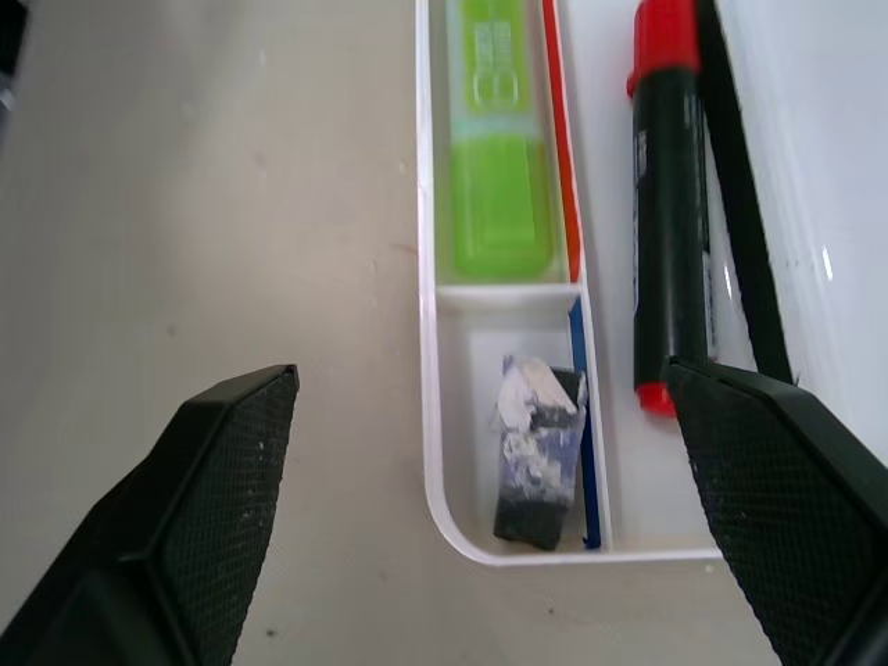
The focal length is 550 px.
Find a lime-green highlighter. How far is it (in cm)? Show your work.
Pixel: (504, 208)
Edges: (451, 141), (544, 138)
Span in the image = √((544 − 451)² + (141 − 138)²) = 93 px
Physical span ≈ 2.5 cm
Depth = focal length × physical span ÷ span in the image = 550 × 2.5 ÷ 93 = 14.8 cm
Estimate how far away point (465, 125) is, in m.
0.149
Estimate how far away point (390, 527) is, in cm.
13.3
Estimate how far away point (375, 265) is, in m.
0.153
